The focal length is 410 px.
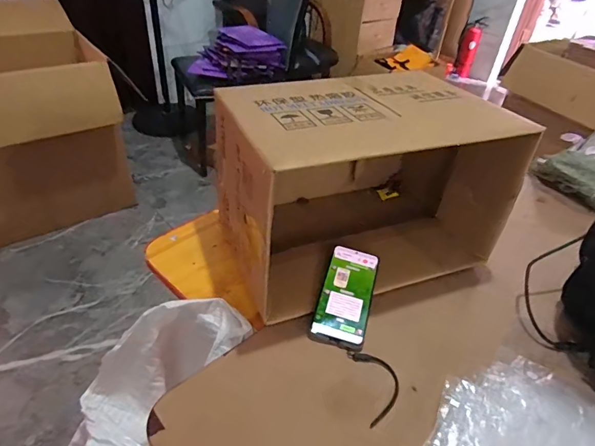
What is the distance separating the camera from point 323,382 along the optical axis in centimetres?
51.9

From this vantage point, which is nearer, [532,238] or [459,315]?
[459,315]

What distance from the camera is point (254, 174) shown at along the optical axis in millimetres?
493

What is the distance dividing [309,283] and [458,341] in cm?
22.9

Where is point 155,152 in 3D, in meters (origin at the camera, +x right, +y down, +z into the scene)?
(-0.780, -0.387, 2.236)

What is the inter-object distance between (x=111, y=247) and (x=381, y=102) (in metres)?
1.461

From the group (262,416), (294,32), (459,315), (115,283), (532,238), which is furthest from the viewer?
(294,32)

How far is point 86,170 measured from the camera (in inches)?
66.43

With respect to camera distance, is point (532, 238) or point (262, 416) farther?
point (532, 238)

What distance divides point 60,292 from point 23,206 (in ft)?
1.515

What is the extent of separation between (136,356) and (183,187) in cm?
135.4

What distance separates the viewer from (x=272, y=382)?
0.511 meters

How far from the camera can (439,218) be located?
749mm

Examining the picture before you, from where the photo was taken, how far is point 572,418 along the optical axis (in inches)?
19.09

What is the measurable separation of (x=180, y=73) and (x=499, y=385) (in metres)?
2.251

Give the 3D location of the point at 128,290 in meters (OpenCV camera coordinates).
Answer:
(-0.621, 0.247, 1.496)

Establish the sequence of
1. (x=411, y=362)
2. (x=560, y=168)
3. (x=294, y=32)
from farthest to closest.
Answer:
(x=294, y=32)
(x=560, y=168)
(x=411, y=362)

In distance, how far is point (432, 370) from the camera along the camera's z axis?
0.538m

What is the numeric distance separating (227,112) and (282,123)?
101 mm

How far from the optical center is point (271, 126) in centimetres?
53.2

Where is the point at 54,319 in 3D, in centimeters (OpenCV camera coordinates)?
(-83.1, 33.0, 139.3)

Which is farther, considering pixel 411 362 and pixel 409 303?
pixel 409 303

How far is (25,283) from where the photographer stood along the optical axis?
152.1 centimetres
